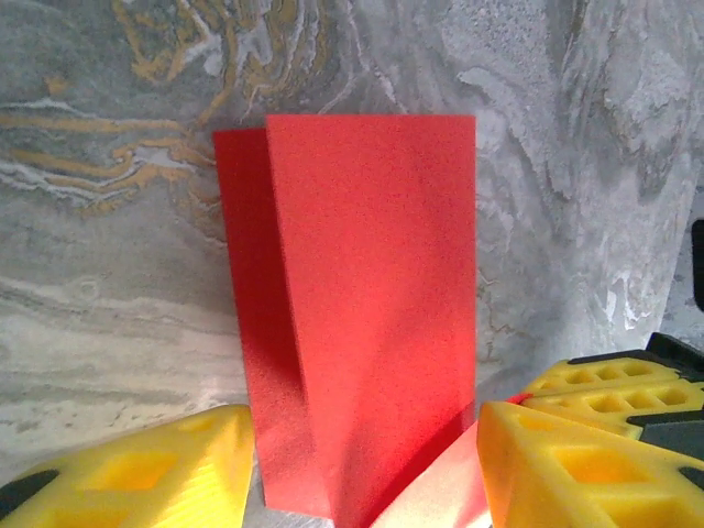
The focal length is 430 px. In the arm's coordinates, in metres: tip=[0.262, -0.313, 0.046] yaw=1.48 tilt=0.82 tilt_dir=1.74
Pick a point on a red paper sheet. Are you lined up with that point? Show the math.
Red paper sheet: at (367, 191)
Going straight down, the gripper lands at: (279, 377)
Error right in the picture ≈ 0.012 m
Error up in the picture ≈ 0.049 m
Picture right, in the arm's axes = (cos(yaw), sin(yaw)) = (cos(1.48), sin(1.48)) = (0.091, 0.996)
Picture up, in the arm's axes = (-sin(yaw), cos(yaw)) = (-0.996, 0.091)
Move = error right × picture right + error up × picture up = 0.012 × (0.091, 0.996) + 0.049 × (-0.996, 0.091) = (-0.048, 0.016) m
Goal = tip + move = (0.262, -0.313) + (-0.048, 0.016) = (0.214, -0.297) m
Length of the move = √((-0.048)² + 0.016²) = 0.051 m
Lined up (within 0.02 m)? 0.051 ≥ 0.02, so no
